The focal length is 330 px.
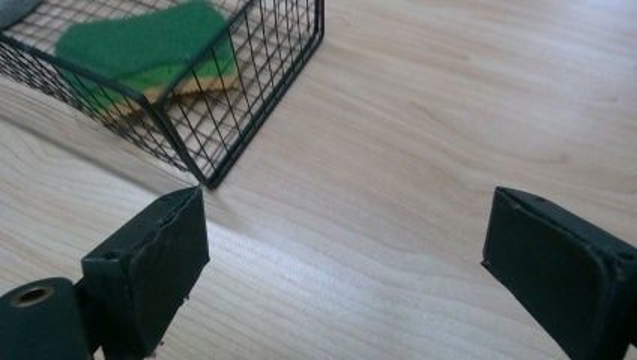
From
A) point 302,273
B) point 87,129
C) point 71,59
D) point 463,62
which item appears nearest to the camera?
point 302,273

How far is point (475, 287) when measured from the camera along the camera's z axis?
0.162 m

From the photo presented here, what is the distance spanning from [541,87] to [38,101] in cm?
34.4

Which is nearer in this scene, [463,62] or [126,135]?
[126,135]

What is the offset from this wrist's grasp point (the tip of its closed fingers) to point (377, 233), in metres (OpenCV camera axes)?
(0.024, 0.020, 0.063)

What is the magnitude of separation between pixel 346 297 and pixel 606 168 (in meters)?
0.173

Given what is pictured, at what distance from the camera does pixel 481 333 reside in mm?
153

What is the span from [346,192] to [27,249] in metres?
0.175

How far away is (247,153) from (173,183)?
46 millimetres

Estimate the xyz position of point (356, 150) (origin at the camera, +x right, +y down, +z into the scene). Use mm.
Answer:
(24, -18, 199)

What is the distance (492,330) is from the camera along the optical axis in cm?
15.3

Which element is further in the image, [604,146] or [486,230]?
[604,146]

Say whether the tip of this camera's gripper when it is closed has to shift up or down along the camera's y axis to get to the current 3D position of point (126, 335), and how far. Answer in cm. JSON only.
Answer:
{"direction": "down", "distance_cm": 2.2}

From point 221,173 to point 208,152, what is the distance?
0.019 metres

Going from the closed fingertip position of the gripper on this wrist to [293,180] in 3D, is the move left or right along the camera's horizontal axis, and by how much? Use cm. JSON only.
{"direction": "left", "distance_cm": 2.3}

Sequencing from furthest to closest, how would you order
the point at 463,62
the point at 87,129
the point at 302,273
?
the point at 463,62
the point at 87,129
the point at 302,273

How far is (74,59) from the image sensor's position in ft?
0.617

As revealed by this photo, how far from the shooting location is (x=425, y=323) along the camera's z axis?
155 millimetres

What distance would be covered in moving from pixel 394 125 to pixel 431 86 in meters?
0.044

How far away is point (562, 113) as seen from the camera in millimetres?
211

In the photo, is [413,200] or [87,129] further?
[87,129]

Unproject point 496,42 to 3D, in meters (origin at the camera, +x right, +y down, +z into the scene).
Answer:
(0.134, -0.103, 0.241)

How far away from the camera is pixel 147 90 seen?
0.191 meters

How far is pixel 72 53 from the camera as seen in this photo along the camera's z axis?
19.0 centimetres

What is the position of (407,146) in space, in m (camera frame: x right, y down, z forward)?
(0.056, -0.021, 0.200)

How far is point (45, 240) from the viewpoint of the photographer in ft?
0.578

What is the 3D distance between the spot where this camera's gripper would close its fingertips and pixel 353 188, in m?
0.076
